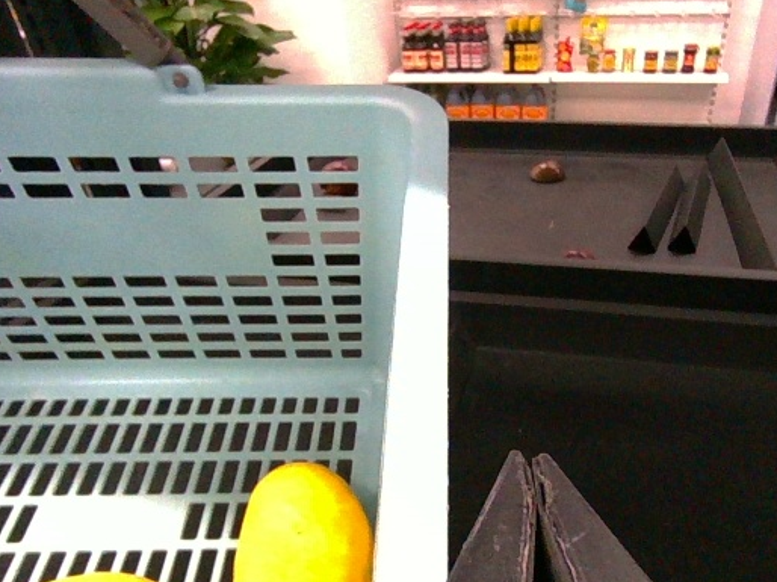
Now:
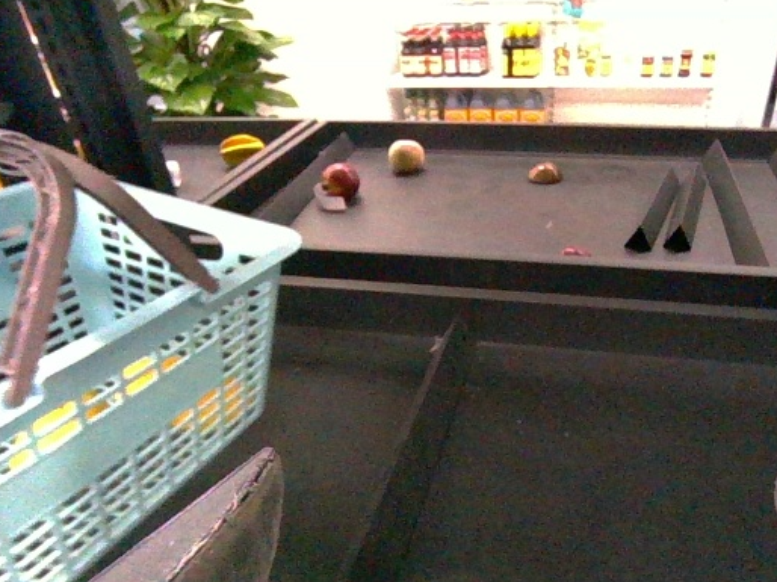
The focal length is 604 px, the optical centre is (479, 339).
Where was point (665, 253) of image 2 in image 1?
[670, 255]
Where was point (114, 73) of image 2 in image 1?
hidden
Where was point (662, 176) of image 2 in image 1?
[667, 175]
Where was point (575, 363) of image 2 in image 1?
[578, 370]
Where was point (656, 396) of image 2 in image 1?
[661, 405]
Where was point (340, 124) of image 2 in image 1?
hidden
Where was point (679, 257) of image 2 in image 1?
[684, 260]
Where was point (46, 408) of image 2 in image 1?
moved
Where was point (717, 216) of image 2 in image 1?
[722, 218]
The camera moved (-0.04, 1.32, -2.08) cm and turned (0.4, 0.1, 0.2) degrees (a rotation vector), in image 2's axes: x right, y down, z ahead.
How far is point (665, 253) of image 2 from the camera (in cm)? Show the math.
Match in image 1: (670, 255)
Lens distortion: small
With the camera's turn undone = (670, 255) rotated by (-0.4, -0.1, -0.2) degrees = (668, 259)
Parallax in y = 259 - 253 = 6 px, too small to triangulate
Depth by eye ≈ 103.8 cm
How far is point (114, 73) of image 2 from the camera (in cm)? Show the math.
Match in image 1: hidden, so can't triangulate
Depth by eye ≈ 79.5 cm
